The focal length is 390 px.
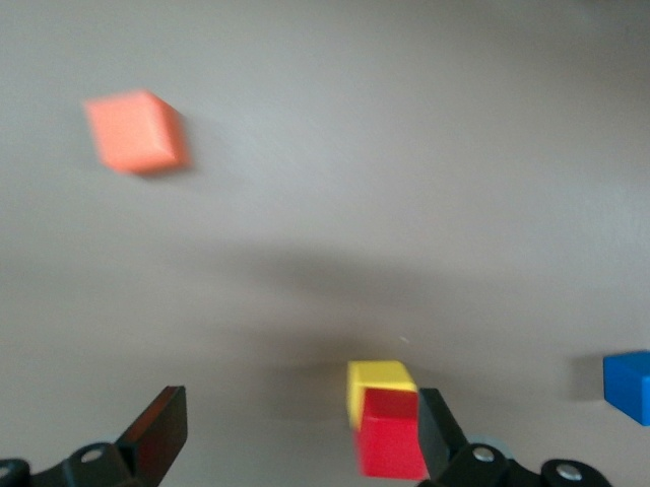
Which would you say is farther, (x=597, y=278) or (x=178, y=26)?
(x=597, y=278)

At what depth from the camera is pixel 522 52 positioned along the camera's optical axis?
36.0 centimetres

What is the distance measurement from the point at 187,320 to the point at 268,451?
6.19 inches

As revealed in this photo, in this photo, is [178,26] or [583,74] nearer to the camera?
[178,26]

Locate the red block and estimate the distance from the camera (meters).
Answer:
(391, 443), 0.280 meters

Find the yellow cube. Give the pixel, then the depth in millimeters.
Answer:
(378, 381), 340 millimeters

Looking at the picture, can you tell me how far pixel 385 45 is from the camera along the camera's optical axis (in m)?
0.35

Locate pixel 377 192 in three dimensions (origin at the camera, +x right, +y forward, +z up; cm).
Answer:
(4.6, 36.8, 5.2)

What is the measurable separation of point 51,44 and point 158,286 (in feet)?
0.75

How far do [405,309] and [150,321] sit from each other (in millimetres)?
244

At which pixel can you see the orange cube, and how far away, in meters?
[134,130], 0.302 meters

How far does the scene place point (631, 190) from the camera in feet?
1.25

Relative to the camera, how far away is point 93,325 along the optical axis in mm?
367

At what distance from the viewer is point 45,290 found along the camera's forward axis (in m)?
0.36

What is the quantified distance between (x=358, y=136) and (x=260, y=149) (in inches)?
3.53

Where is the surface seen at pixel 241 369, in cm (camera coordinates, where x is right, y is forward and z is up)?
(-8.4, 38.1, -11.9)

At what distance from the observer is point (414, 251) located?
37.7 cm

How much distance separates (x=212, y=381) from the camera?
1.250ft

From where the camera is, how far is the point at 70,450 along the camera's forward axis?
380mm

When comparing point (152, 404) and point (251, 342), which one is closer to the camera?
point (152, 404)
